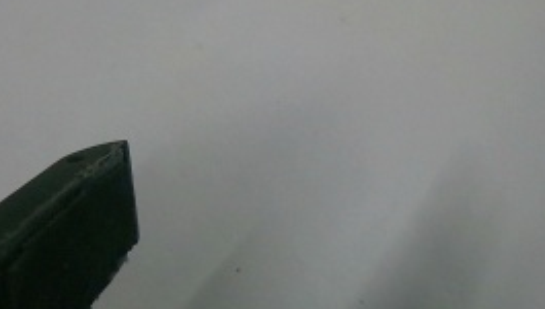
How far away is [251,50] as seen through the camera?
175mm

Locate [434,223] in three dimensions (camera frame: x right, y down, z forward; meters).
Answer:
(0.052, 0.022, 0.138)

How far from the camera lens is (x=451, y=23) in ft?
0.610

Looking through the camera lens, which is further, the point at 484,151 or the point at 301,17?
the point at 301,17

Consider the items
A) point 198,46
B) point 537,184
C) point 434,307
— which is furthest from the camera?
point 198,46

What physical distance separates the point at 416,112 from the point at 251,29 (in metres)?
0.074

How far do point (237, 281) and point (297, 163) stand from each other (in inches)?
1.65

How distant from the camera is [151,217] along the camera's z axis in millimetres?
139

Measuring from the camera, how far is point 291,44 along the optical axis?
177mm

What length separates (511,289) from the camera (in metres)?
0.128

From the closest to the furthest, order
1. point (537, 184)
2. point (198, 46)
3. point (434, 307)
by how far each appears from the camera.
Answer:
1. point (434, 307)
2. point (537, 184)
3. point (198, 46)

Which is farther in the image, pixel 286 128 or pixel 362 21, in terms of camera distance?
pixel 362 21

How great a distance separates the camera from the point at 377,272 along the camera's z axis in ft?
0.427

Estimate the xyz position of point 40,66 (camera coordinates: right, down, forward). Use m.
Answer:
(-0.084, -0.032, 0.168)

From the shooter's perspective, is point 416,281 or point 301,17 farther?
point 301,17

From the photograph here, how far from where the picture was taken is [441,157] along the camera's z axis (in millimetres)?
151

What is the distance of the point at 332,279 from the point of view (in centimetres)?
12.9

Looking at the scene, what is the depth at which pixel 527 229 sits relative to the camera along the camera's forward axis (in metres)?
0.137

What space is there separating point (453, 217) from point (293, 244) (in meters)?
0.052

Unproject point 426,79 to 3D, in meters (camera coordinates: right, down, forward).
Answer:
(0.061, -0.029, 0.169)

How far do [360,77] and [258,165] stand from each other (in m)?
0.055

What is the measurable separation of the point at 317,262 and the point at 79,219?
0.075 metres

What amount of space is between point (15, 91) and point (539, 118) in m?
0.191
